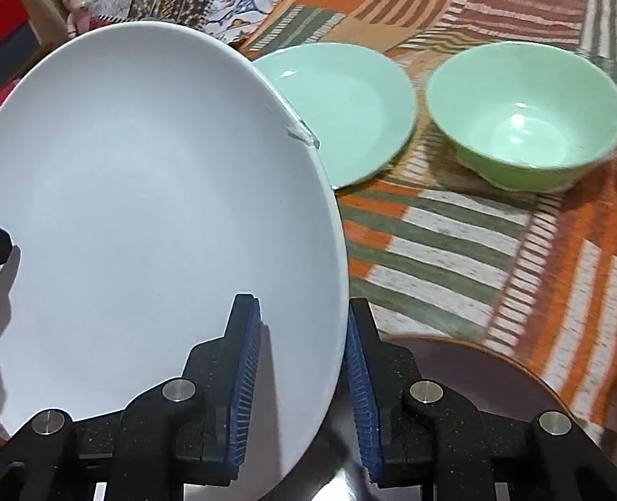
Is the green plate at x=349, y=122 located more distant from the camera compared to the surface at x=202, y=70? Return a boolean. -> True
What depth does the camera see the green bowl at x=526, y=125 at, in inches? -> 11.7 in
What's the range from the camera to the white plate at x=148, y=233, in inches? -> 5.9 in
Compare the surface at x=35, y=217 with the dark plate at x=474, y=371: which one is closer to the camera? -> The surface at x=35, y=217
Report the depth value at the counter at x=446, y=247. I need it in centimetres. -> 25.2 cm
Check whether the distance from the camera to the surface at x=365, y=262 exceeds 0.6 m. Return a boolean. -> False
